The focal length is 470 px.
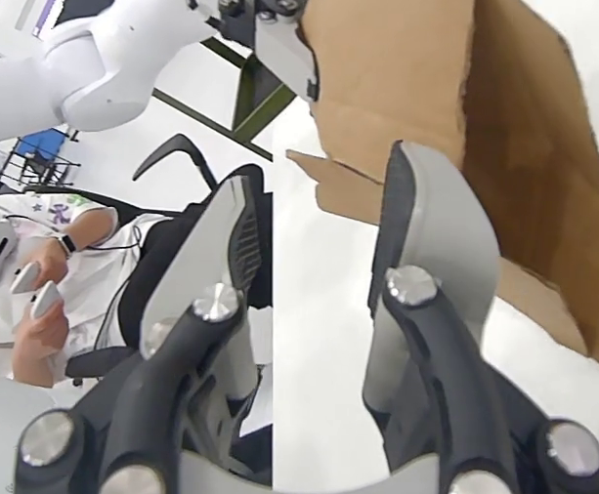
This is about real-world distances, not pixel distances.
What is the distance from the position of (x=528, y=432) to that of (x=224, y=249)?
0.06 m

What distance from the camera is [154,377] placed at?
0.243 feet

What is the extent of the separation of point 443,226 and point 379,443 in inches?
13.48

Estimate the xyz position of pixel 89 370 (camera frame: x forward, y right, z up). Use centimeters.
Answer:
(94.6, -40.2, -23.1)

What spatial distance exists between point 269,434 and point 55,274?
0.51 m

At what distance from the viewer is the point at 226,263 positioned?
0.311ft

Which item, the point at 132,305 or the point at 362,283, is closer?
the point at 362,283

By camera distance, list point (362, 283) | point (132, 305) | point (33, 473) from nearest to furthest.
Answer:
1. point (33, 473)
2. point (362, 283)
3. point (132, 305)

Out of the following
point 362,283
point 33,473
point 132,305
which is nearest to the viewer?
point 33,473

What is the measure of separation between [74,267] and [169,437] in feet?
3.32

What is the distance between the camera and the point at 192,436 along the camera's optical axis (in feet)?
0.24

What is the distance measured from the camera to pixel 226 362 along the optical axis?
0.269 feet

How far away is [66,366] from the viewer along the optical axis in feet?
3.27

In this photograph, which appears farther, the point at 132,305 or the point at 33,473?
the point at 132,305

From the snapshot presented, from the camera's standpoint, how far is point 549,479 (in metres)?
0.07

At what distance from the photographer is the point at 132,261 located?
99.2 cm

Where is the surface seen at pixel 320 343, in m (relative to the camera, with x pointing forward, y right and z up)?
(0.494, 0.020, -0.095)

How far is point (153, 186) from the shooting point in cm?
294.0

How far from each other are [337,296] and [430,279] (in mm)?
411

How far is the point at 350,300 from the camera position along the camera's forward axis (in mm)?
475

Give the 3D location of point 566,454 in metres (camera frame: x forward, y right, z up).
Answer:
(0.070, 0.039, -0.031)
